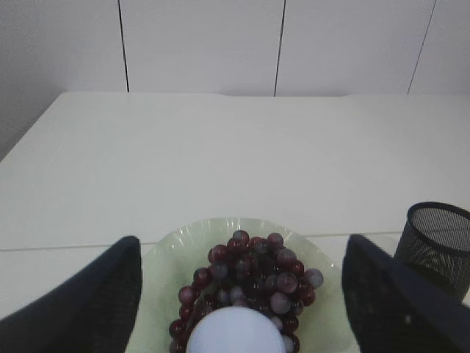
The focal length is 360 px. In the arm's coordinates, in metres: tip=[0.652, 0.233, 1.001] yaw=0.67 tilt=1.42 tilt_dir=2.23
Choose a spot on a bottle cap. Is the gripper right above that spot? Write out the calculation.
Bottle cap: at (237, 332)
Going straight down, the gripper lands at: (232, 343)
Error right in the image ≈ 0.003 m
Error up in the image ≈ 0.005 m
Image right, in the arm's axes = (cos(yaw), sin(yaw)) = (cos(0.67), sin(0.67)) = (0.784, 0.621)
Image up, in the arm's axes = (-sin(yaw), cos(yaw)) = (-0.621, 0.784)
Move = error right × image right + error up × image up = 0.003 × (0.784, 0.621) + 0.005 × (-0.621, 0.784) = (-0.001, 0.006) m
Goal = tip + move = (0.652, 0.233) + (-0.001, 0.006) = (0.651, 0.239) m
Length of the move = √((-0.001)² + 0.006²) = 0.006 m
Lined up (within 0.02 m)? 0.006 < 0.02, so yes
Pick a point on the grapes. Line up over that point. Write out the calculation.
Grapes: at (252, 276)
Going straight down, the gripper lands at: (232, 343)
Error right in the image ≈ 0.029 m
Error up in the image ≈ 0.166 m
Image right, in the arm's axes = (cos(yaw), sin(yaw)) = (cos(0.67), sin(0.67)) = (0.784, 0.621)
Image up, in the arm's axes = (-sin(yaw), cos(yaw)) = (-0.621, 0.784)
Move = error right × image right + error up × image up = 0.029 × (0.784, 0.621) + 0.166 × (-0.621, 0.784) = (-0.080, 0.148) m
Goal = tip + move = (0.652, 0.233) + (-0.080, 0.148) = (0.572, 0.381) m
Length of the move = √((-0.080)² + 0.148²) = 0.168 m
Lined up before moving (within 0.02 m)? 0.168 ≥ 0.02, so no
